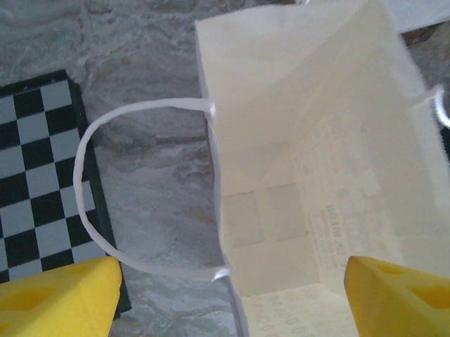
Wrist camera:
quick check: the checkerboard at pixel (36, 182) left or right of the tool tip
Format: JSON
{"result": "left"}
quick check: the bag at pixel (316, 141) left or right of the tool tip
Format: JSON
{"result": "right"}
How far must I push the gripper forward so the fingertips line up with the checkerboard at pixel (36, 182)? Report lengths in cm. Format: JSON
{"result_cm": 25.2}
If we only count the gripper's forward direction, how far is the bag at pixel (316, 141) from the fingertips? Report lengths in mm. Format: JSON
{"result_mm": 219}
